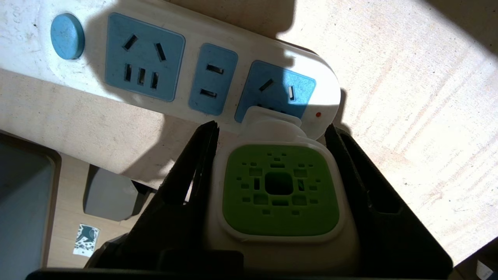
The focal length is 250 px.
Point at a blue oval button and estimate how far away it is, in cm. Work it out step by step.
Position in the image: (66, 29)
Opposite edges: (51, 38), (84, 34)
Size in pixels = √((84 − 51)² + (38 − 34)²) = 33 px
Actual size ≈ 1.9 cm
Depth = focal length × actual size / size in pixels = 250 × 1.9 / 33 = 14.4 cm
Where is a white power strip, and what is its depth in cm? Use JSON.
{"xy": [30, 58], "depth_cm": 14.8}
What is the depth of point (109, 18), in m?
0.133
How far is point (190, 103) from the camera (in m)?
0.150
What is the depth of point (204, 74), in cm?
14.2
